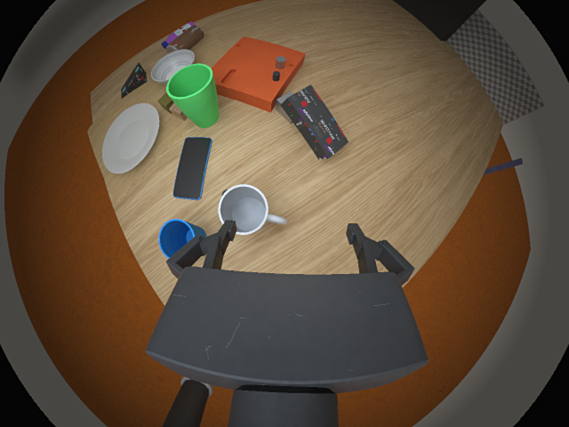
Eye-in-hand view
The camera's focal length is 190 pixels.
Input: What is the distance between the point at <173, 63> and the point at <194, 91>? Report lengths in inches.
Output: Approximately 9 in.
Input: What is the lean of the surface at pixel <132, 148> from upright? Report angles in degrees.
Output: Approximately 90°.
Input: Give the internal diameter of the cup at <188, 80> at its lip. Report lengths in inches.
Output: Approximately 3 in.
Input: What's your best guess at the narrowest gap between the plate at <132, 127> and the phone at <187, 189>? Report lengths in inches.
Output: Approximately 3 in.
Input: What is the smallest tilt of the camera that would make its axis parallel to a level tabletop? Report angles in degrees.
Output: Approximately 83°.
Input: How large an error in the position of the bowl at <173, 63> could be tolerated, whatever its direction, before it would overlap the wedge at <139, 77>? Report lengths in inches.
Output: Approximately 2 in.
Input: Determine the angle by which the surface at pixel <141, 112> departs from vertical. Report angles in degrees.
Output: Approximately 63°.
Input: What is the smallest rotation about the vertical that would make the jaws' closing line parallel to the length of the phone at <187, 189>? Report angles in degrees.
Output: Approximately 85°.
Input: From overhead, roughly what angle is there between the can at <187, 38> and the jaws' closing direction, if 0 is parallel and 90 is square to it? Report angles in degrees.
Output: Approximately 64°.
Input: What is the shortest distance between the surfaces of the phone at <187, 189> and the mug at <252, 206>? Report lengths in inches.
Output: Approximately 3 in.
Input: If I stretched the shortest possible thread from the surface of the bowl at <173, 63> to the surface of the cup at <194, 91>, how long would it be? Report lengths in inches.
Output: Approximately 4 in.
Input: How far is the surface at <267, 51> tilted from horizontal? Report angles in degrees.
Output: Approximately 0°.
